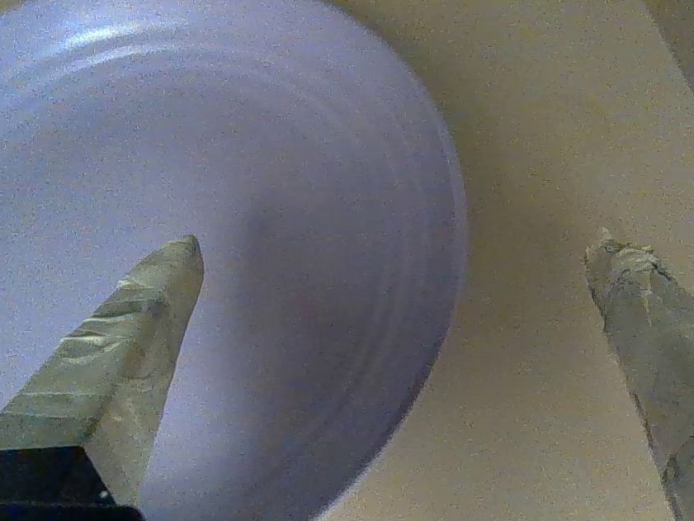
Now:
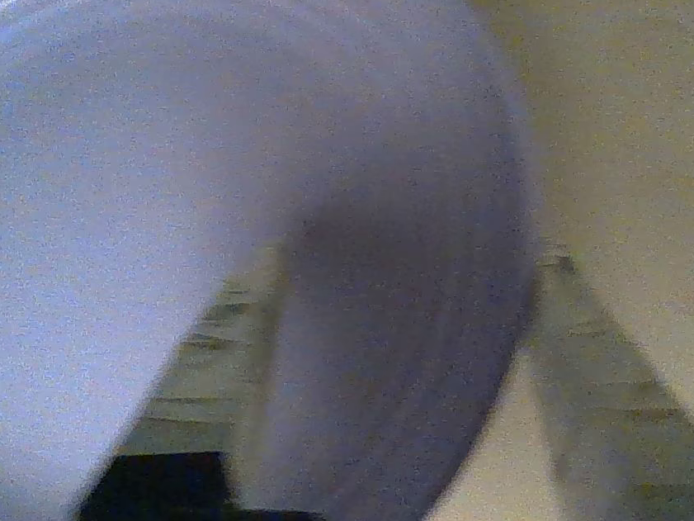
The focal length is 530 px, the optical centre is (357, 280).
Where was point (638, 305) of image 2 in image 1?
[556, 308]
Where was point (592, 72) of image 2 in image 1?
[513, 128]
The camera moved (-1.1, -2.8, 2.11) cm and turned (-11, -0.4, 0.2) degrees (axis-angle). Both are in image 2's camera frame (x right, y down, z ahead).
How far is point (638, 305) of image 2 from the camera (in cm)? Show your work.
Same point in image 1: (556, 308)
Lens distortion: small
Corrected for the turn = (556, 308) rotated by (11, 0.4, -0.2) degrees = (562, 205)
Parallax in y = 205 - 305 = -100 px
Pixels from centre = 205 - 280 = -75 px
Depth = (focal length * move down - pixels from centre * move ahead) / parallax = (530 * (-2.8) - (-75) * 2.11) / (-100) = (-1484 - (-158.25)) / (-100) = -1325.75 / (-100) = 13.3 cm
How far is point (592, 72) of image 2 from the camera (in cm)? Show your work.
Same point in image 1: (513, 128)
Lens distortion: small
Corrected for the turn = (513, 128) rotated by (11, 0.4, -0.2) degrees = (529, 9)
Parallax in x = 529 - 592 = -63 px
Pixels from centre = 529 - 357 = 172 px
Depth = (focal length * move right - pixels from centre * move ahead) / parallax = (530 * (-1.1) - 172 * 2.11) / (-63) = (-583 - 362.92) / (-63) = -945.92 / (-63) = 15.0 cm
